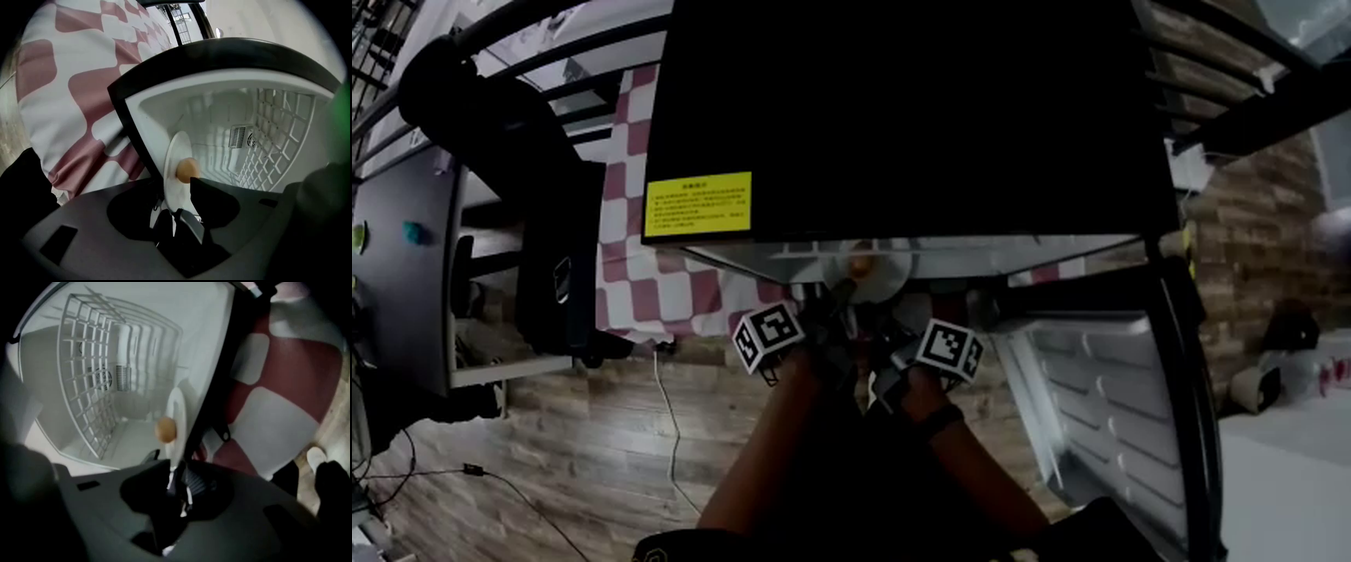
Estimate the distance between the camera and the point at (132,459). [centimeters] Close to 20 cm.
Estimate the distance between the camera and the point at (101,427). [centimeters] Close to 18 cm.
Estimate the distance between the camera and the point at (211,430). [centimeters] Close to 15 cm.
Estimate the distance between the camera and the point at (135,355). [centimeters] Close to 20 cm.
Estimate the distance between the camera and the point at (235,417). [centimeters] Close to 10 cm.
